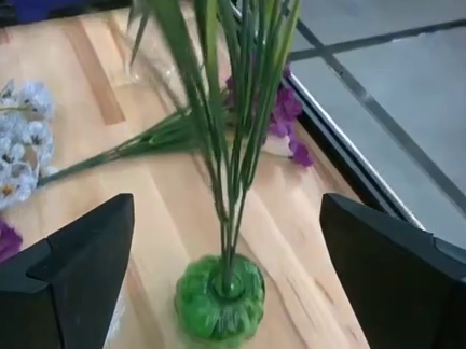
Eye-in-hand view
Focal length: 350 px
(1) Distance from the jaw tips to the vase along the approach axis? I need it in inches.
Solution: 3.0 in
